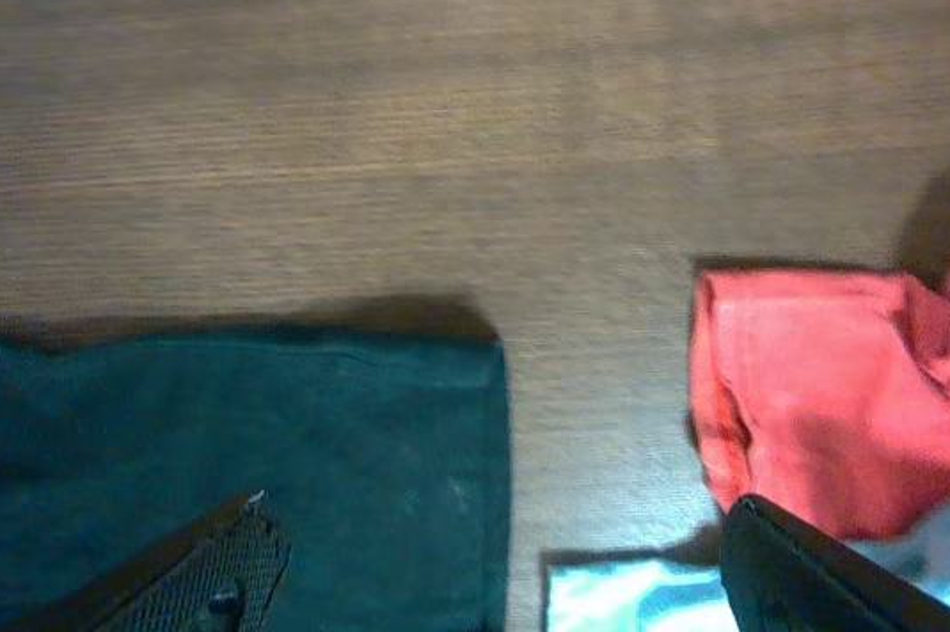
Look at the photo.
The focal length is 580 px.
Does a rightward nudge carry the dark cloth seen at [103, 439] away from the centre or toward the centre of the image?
toward the centre
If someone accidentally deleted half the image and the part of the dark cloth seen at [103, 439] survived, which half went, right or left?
right
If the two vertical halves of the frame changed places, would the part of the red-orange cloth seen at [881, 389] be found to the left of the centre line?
yes
